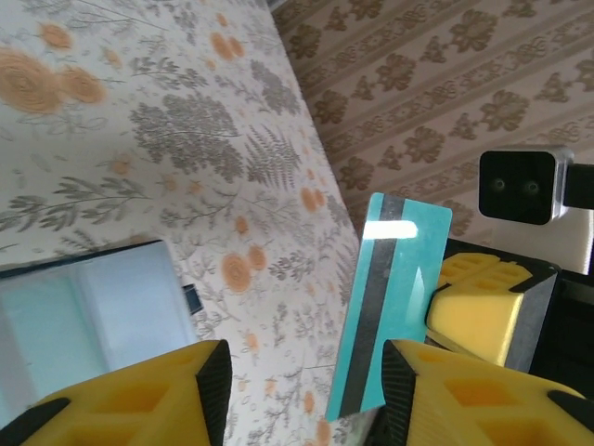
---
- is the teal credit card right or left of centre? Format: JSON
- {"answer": "right"}
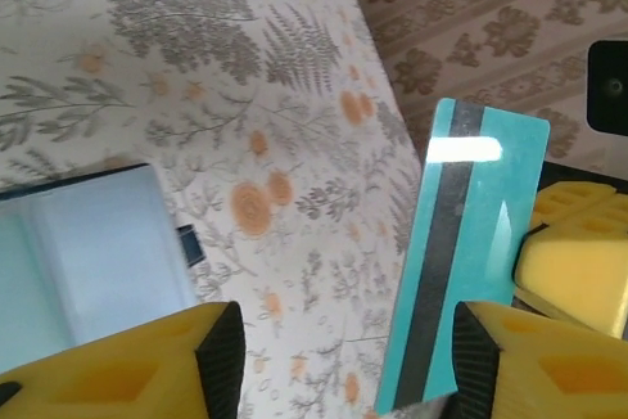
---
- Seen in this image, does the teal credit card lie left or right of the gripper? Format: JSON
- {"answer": "right"}
